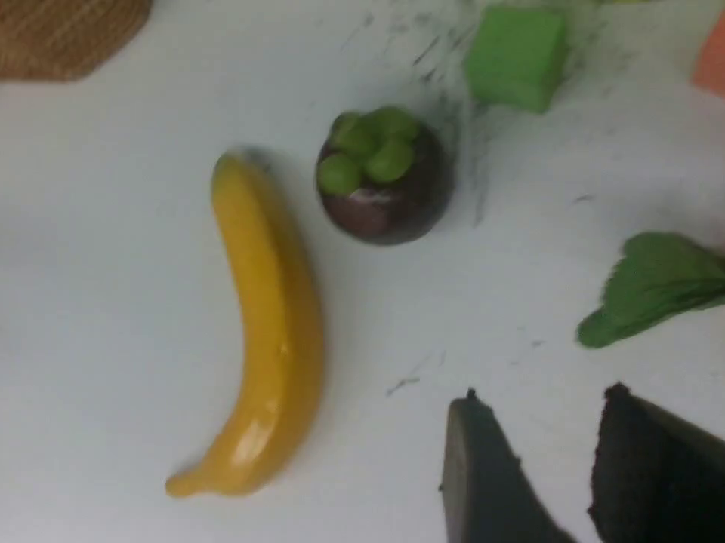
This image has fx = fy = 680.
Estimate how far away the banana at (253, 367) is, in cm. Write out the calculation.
True size: about 15.0 cm
Edge pixels: (234, 495), (280, 200)
Apparent size = sqrt((280 - 234)^2 + (495 - 200)^2) = 299 px
Depth = focal length * true size / apparent size = 680 * 15.0 / 299 = 34.1 cm
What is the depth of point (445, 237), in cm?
33.7
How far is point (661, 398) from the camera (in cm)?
28.7
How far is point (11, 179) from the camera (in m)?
0.461
